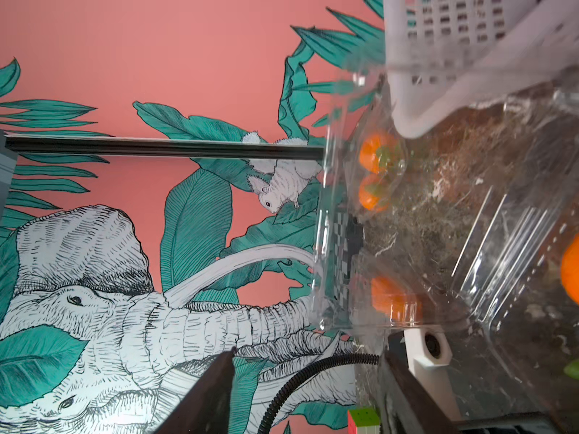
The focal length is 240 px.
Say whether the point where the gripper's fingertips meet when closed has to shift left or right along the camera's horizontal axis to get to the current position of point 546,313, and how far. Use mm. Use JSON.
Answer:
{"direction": "right", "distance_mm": 198}

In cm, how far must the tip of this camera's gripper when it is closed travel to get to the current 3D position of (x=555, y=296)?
21.4

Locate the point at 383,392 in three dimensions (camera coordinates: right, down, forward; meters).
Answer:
(0.034, 0.058, 0.083)

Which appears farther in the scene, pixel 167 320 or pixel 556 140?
pixel 167 320

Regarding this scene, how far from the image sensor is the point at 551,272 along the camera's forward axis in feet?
0.577

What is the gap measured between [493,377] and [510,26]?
0.976ft

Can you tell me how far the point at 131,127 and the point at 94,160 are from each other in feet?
0.551

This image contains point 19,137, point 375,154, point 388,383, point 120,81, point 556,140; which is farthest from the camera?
point 19,137

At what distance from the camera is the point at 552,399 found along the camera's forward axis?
17.3 centimetres

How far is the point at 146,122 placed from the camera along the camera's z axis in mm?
670

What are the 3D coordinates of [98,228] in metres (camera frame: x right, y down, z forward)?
(-0.528, 0.030, 0.708)

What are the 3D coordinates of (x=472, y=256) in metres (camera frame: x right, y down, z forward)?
(0.199, 0.040, 0.251)

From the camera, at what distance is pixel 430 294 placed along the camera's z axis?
319 mm

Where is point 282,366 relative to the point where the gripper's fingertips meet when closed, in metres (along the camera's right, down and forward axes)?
(-0.024, 0.327, 0.562)

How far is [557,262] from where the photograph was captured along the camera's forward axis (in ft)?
0.564

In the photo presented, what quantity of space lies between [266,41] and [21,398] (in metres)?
0.939

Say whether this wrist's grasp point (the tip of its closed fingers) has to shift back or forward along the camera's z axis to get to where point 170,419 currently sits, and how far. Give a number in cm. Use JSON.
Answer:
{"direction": "back", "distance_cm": 3.1}

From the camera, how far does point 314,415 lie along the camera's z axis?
2.095 feet

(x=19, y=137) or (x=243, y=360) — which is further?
(x=19, y=137)

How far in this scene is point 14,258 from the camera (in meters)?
0.675

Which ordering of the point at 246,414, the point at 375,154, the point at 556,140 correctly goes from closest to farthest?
the point at 556,140
the point at 375,154
the point at 246,414

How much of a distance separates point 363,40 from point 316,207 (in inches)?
16.73

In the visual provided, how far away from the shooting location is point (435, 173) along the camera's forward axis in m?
0.311

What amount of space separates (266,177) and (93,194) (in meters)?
0.491

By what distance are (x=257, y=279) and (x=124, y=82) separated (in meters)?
0.530

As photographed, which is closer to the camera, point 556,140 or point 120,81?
point 556,140

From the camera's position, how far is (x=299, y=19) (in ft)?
1.318
